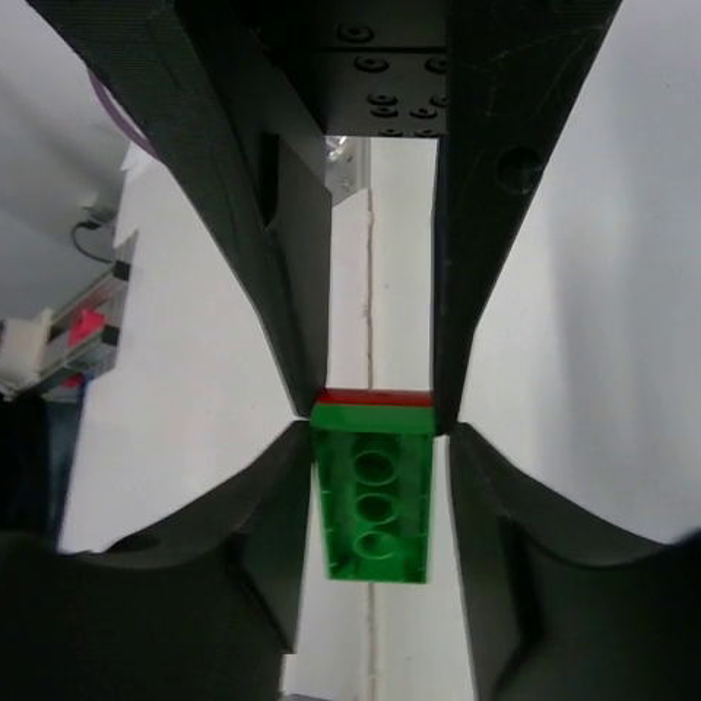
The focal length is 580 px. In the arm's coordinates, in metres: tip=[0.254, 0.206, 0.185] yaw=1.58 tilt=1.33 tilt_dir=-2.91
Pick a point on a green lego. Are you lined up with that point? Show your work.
Green lego: at (371, 446)
Spot straight below the gripper: (379, 440)
Gap right in the image ≈ -0.004 m
Gap up in the image ≈ -0.001 m
Image right, in the arm's axes = (cos(yaw), sin(yaw)) = (cos(1.58), sin(1.58)) = (-0.009, 1.000)
Image up, in the arm's axes = (-sin(yaw), cos(yaw)) = (-1.000, -0.009)
Move = gap right × image right + gap up × image up = -0.004 × (-0.009, 1.000) + (-0.001) × (-1.000, -0.009) = (0.001, -0.004) m
New position = tip + move = (0.254, 0.206) + (0.001, -0.004) = (0.255, 0.202) m
Distance to move = √(0.001² + (-0.004)²) = 0.004 m
Lined up (within 0.02 m)? 0.004 < 0.02, so yes
